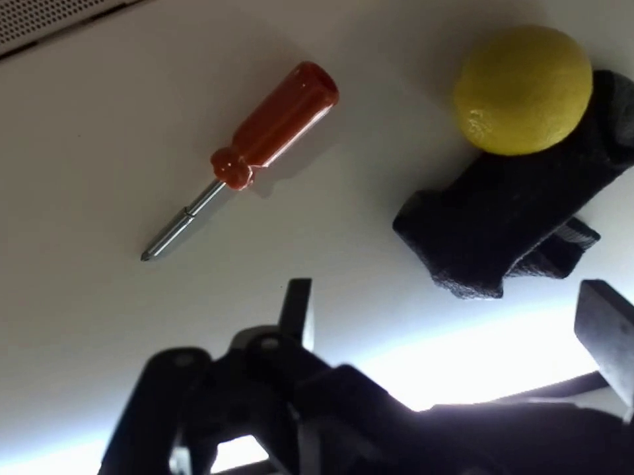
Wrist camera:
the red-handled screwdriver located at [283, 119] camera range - 26.8 cm
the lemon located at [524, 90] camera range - 23.3 cm
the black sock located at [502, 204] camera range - 29.8 cm
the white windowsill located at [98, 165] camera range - 31.3 cm
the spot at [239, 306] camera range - 39.4 cm
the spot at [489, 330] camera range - 42.4 cm
